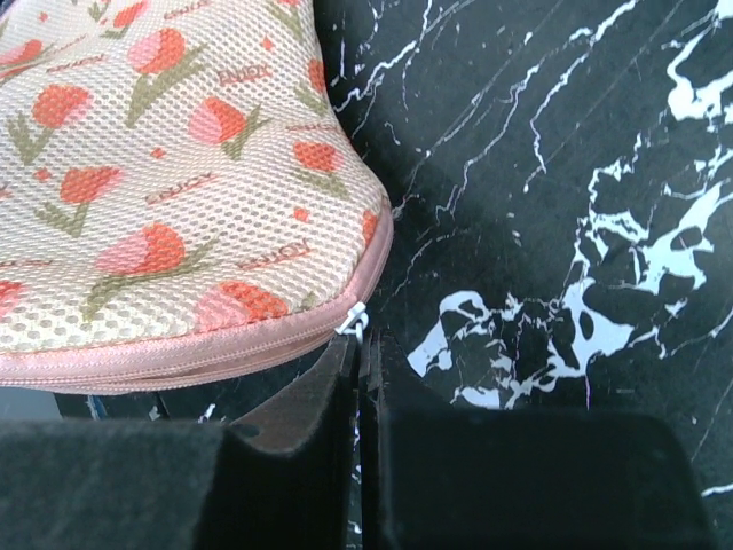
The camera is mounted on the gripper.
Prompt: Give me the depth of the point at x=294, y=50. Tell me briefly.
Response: About 8 inches from the camera.

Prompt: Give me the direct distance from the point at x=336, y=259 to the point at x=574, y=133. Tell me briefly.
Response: Close to 4 inches.

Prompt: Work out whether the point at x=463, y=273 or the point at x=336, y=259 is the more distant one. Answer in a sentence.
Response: The point at x=463, y=273 is the farther one.

